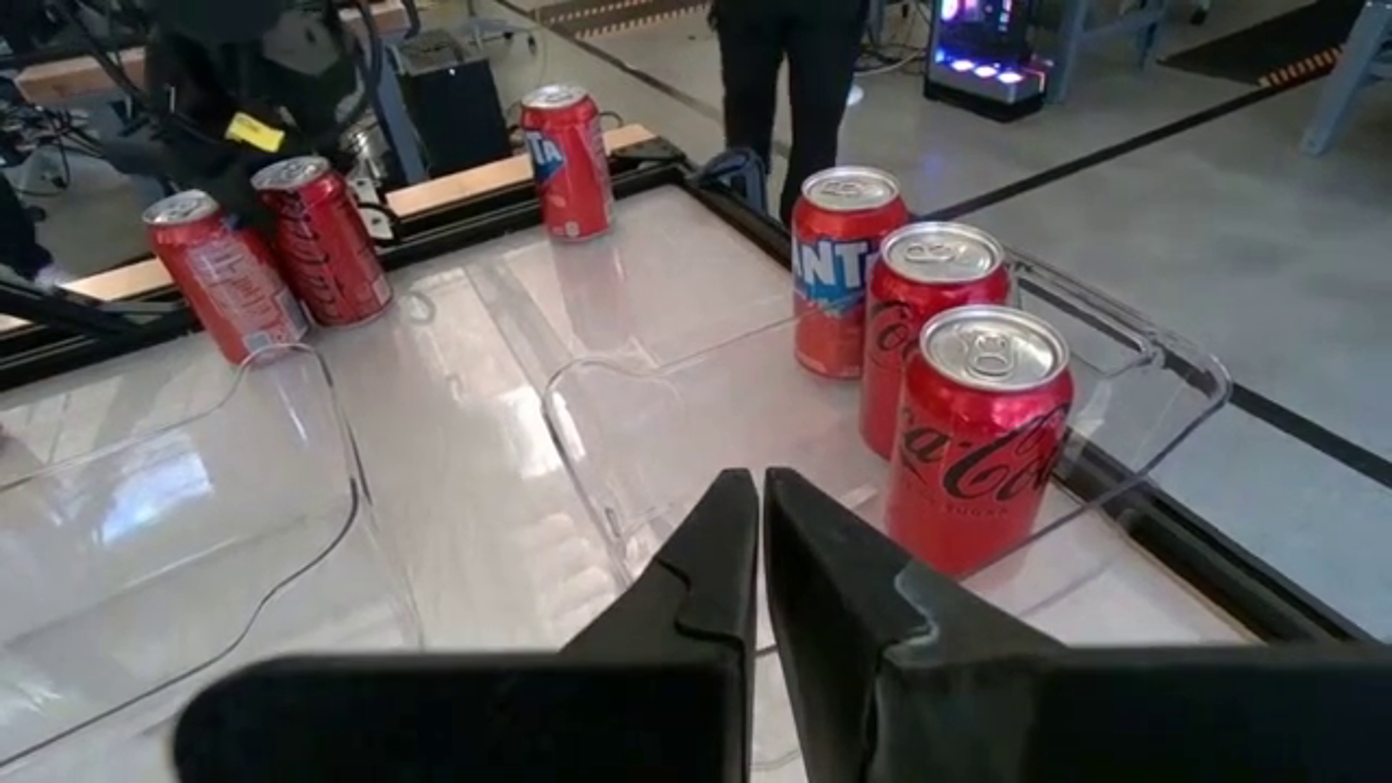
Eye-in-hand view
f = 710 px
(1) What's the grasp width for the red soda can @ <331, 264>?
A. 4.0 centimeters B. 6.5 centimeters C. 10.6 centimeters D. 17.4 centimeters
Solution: B.
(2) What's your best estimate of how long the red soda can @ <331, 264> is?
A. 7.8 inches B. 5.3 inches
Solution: B.
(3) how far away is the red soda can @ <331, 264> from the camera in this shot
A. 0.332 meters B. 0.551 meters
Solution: B.
